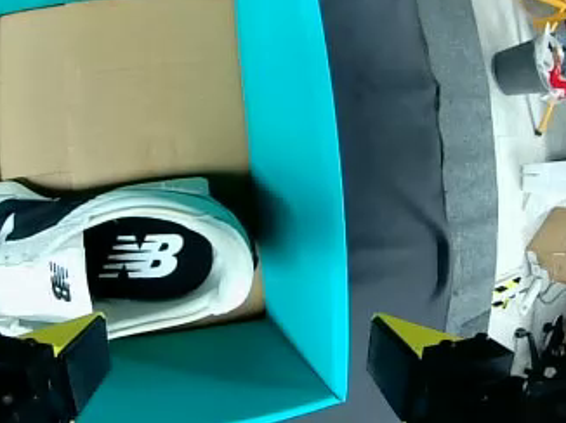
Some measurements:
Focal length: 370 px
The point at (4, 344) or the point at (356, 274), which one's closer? The point at (4, 344)
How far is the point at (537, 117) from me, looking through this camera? 155.1 cm
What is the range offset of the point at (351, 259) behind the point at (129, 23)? 9.8 cm
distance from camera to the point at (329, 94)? 16.8 cm
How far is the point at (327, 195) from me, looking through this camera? 17.7 cm
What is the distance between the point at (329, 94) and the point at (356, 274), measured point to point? 22.0 cm
